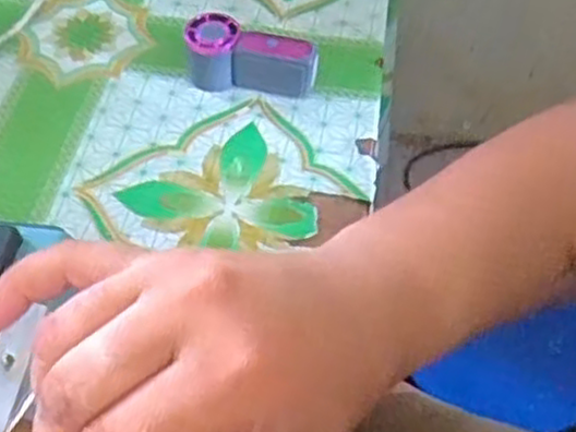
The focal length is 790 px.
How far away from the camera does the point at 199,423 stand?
0.193m

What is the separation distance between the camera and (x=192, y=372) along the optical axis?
0.641ft

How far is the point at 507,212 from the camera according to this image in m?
0.282

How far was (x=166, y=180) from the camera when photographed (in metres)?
0.516

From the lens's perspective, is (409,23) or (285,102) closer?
(285,102)

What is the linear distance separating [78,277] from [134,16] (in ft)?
1.373

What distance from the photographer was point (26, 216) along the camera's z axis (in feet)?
1.656

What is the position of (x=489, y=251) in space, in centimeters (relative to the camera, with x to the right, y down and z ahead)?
(6.7, 1.2, 27.3)

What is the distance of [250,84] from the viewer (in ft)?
1.828

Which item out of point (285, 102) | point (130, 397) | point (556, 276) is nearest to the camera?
point (130, 397)

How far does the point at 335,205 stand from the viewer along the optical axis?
1.652ft

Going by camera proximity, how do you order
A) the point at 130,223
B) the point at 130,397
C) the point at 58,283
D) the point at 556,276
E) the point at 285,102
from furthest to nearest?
the point at 285,102, the point at 130,223, the point at 556,276, the point at 58,283, the point at 130,397

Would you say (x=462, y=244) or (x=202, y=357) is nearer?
(x=202, y=357)

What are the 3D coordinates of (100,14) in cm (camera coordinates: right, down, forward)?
(-14.6, -15.7, 60.4)

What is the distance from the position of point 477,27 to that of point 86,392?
3.536 ft

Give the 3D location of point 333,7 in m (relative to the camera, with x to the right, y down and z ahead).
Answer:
(0.036, -0.167, 0.625)

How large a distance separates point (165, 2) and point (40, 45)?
104 mm

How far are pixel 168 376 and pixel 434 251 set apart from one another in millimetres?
103

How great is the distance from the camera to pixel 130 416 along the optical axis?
0.194m

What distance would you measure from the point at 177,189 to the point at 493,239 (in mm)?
275

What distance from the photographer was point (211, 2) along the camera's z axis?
620mm

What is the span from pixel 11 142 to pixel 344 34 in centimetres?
26.0

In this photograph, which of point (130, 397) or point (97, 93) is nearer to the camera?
point (130, 397)
